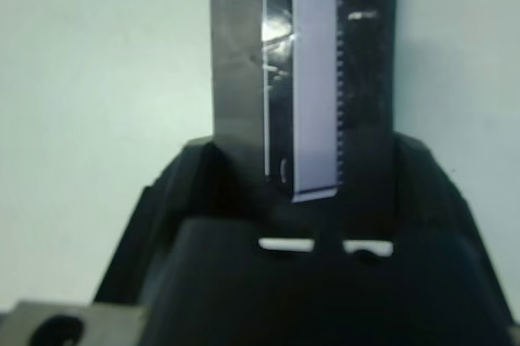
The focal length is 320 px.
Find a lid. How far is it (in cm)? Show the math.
Pixel: (304, 34)
Endpoints: (212, 64), (393, 64)
Apparent span = 393 - 212 = 181 px
Actual span: about 5.1 cm
Depth = focal length * actual span / apparent span = 320 * 5.1 / 181 = 9.0 cm
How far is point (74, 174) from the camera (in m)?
0.184
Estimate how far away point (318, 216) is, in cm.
9.4
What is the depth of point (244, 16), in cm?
9.1
